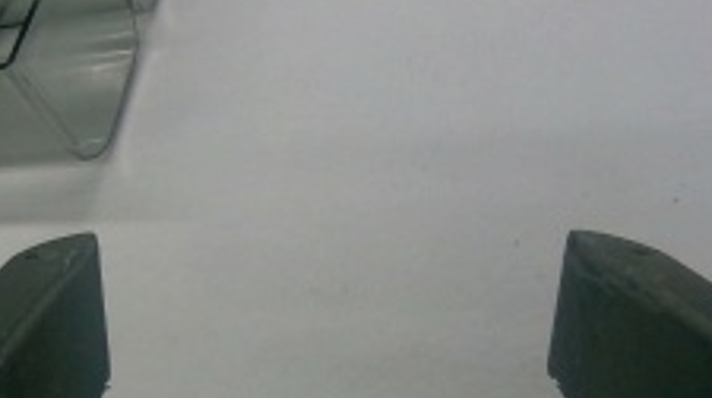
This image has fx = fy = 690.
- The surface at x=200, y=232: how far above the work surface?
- 0.00 metres
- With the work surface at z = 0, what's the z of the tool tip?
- 0.04 metres
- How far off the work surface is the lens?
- 0.14 metres
